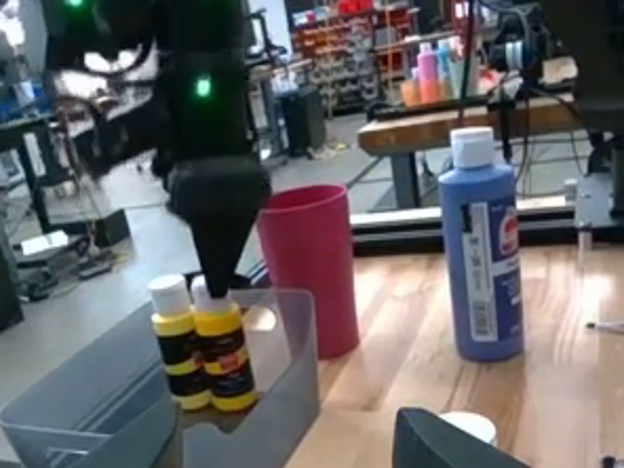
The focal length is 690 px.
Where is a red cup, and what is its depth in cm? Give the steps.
Position in the image: (304, 216)
Edge pixels: (271, 277), (353, 268)
Size in pixels = √((353 − 271)² + (277 − 268)²) = 82 px
True size ≈ 6.5 cm
Distance from the camera = focal length × true size ÷ size in pixels = 690 × 6.5 ÷ 82 = 54.7 cm
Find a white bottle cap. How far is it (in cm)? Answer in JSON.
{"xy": [473, 138], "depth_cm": 45.9}
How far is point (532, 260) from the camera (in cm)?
67.4
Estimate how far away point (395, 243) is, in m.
0.788
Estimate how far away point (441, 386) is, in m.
0.480
